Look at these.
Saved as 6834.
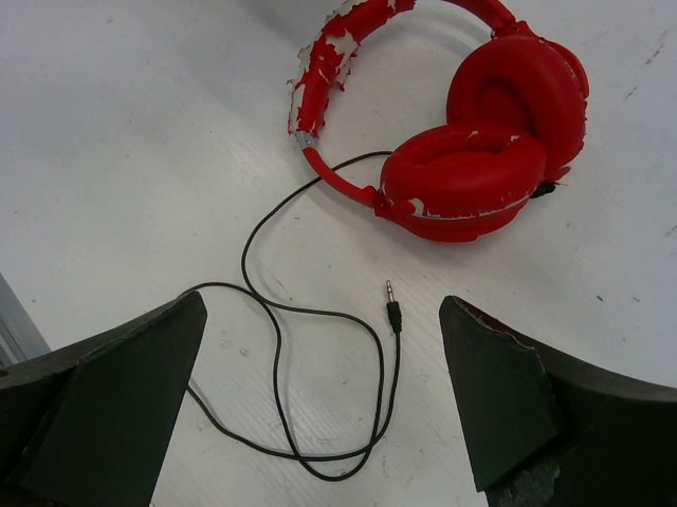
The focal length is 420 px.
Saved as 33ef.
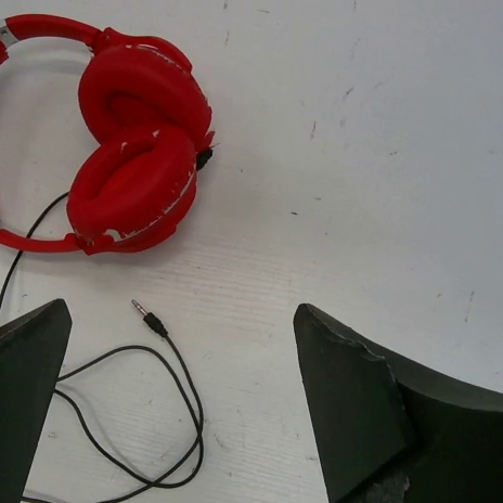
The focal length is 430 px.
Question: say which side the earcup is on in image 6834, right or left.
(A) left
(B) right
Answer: B

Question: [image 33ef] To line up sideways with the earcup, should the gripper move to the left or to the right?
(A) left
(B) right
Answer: A

